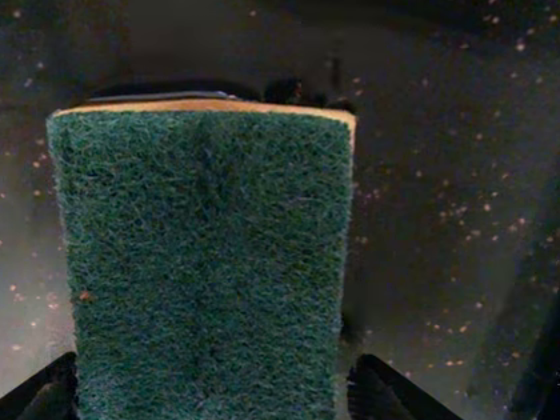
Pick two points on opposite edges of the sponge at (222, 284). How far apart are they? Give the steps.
Physical span: about 4.8 cm
Endpoints: (70, 284), (340, 284)
Apparent span = 340 - 70 = 270 px
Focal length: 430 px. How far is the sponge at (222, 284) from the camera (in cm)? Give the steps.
Depth = focal length * physical span / apparent span = 430 * 4.8 / 270 = 7.6 cm
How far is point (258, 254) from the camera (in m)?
0.075
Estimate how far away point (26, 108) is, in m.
0.097
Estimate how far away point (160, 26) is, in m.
0.093
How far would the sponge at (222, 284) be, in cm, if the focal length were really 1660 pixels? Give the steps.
Depth = focal length * physical span / apparent span = 1660 * 4.8 / 270 = 29.5 cm
